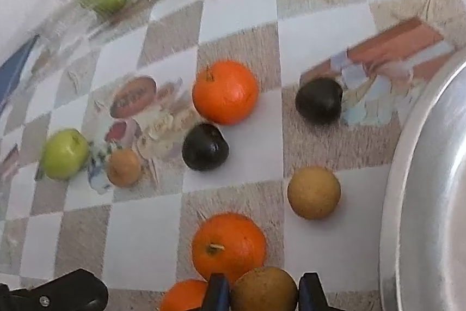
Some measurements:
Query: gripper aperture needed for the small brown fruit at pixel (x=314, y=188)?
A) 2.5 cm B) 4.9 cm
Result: A
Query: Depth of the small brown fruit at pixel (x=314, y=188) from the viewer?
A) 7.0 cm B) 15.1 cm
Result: B
